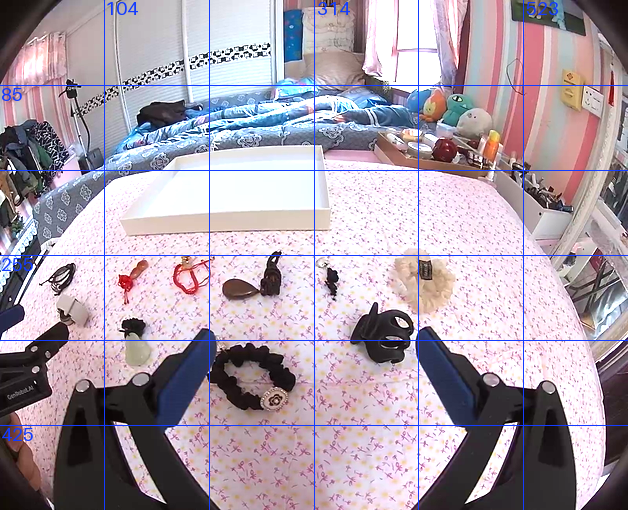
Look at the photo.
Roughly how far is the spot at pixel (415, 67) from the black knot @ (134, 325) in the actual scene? 232.6 cm
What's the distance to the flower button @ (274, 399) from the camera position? 16.0 cm
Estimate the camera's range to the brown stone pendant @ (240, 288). 24.0 cm
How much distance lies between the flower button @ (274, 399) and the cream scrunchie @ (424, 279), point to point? 19.5 cm
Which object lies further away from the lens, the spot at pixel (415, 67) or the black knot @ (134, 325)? The spot at pixel (415, 67)
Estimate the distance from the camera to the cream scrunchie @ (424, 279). 24.8 cm
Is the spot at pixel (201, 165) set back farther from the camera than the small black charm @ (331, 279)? Yes
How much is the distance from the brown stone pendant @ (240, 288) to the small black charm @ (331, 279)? 9.6 cm
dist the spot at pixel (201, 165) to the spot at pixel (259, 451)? 52.5 cm
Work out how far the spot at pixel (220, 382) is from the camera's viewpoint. 16.8 cm
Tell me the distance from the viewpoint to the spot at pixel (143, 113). 157.7 cm
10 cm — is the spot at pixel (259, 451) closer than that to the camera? No
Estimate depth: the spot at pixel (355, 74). 185.0 cm
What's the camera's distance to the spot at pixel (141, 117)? 159.2 cm
